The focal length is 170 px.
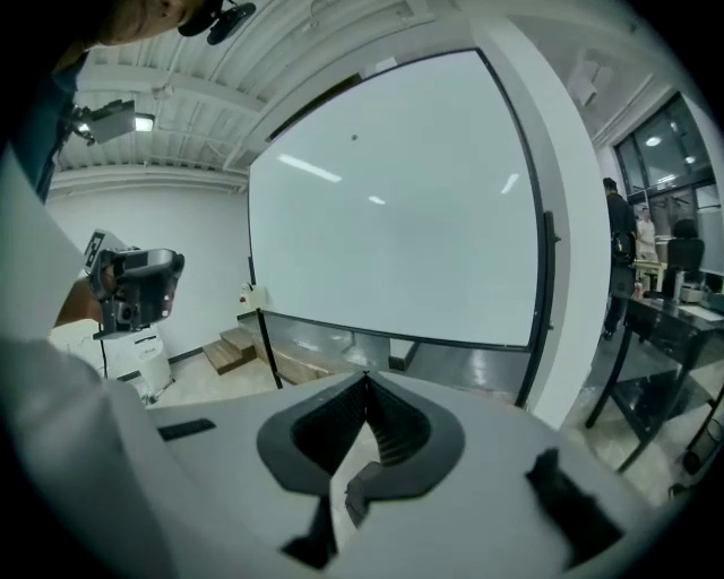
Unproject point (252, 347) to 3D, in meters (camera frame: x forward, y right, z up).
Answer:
(1.765, -1.346, -0.691)

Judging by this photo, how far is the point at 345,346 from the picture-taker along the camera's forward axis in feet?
4.904

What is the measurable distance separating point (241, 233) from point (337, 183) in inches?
109.49

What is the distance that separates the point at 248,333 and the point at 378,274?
8.137 ft

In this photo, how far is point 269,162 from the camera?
624mm

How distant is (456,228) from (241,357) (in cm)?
229.2

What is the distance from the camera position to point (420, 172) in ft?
1.134

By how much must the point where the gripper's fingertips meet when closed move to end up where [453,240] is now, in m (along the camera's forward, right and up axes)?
(0.235, 0.199, 0.162)

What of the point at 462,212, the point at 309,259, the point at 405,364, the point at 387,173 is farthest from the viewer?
the point at 405,364

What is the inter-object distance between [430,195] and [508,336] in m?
0.363

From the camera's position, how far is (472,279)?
1.098ft

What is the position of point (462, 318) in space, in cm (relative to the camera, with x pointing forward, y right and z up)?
(35.8, 22.1, -6.5)

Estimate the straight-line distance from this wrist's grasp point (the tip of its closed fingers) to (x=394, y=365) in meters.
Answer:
1.102

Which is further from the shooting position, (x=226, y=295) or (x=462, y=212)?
(x=226, y=295)

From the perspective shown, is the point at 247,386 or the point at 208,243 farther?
the point at 208,243

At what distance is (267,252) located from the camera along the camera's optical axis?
2.360ft

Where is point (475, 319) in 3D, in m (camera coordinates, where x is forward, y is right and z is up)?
(0.342, 0.247, -0.066)

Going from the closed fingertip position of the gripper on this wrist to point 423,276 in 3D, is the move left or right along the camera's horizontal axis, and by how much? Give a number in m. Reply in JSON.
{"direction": "right", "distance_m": 0.145}

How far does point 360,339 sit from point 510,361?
1.262 metres

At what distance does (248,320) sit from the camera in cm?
248.0

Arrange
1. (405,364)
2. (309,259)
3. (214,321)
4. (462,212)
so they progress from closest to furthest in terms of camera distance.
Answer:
1. (462,212)
2. (309,259)
3. (405,364)
4. (214,321)

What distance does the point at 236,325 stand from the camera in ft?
7.838

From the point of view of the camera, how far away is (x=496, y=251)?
299 millimetres

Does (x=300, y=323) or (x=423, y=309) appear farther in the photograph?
(x=300, y=323)

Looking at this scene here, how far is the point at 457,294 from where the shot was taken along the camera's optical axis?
0.356 m

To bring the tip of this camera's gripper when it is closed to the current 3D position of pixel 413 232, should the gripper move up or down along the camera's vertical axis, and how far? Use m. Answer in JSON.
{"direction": "up", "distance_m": 0.190}

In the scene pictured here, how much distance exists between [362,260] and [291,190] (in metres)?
0.423
